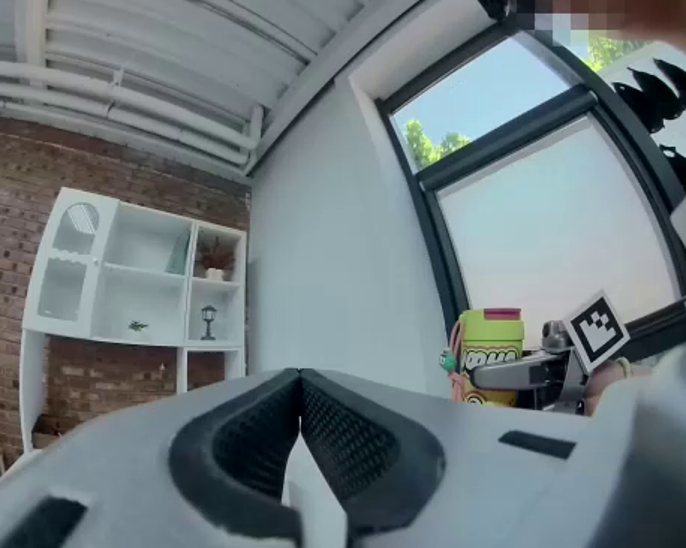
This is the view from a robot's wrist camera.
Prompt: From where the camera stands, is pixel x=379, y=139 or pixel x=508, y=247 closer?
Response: pixel x=508, y=247

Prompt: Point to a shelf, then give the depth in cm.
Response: x=128, y=283, 86 centimeters

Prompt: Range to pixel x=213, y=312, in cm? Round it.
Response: 106 centimeters

